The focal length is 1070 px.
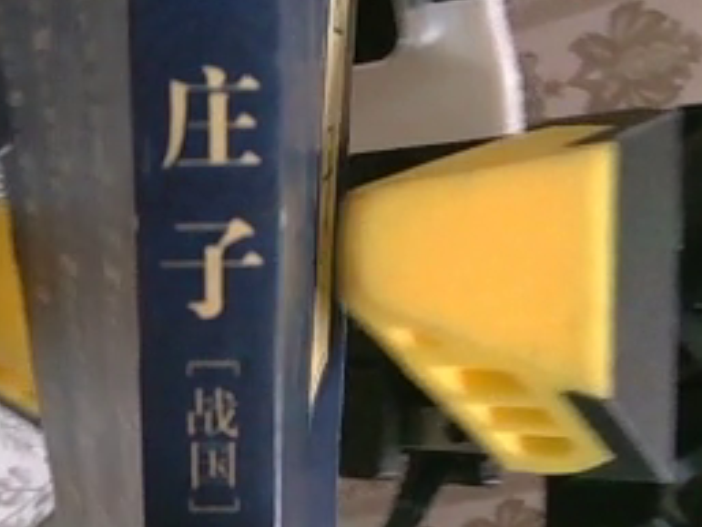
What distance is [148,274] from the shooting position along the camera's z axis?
0.059m

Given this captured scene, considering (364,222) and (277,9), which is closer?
(277,9)

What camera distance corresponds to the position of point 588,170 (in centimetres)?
14.6

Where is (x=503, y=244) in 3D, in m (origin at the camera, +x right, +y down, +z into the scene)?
(0.019, -0.002, 0.143)

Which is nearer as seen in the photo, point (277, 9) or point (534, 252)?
point (277, 9)

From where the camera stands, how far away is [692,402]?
0.948 feet

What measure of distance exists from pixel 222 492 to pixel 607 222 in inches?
3.73

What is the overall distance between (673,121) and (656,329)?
0.033 meters

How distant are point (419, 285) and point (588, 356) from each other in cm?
2.4

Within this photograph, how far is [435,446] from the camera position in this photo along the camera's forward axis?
0.737ft

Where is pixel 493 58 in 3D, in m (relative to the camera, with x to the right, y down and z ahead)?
(0.028, -0.042, 0.230)

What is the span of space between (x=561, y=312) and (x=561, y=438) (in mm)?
28

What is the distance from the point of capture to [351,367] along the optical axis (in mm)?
222

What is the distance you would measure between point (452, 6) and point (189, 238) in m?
0.176

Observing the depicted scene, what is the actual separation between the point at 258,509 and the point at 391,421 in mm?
159

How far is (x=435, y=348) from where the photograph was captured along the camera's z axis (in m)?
0.144

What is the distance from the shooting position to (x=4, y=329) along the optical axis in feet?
0.623

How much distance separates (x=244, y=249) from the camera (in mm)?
60

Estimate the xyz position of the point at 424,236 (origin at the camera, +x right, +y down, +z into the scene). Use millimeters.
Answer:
(9, -3, 140)

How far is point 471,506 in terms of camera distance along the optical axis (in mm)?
695

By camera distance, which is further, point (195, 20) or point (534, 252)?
point (534, 252)
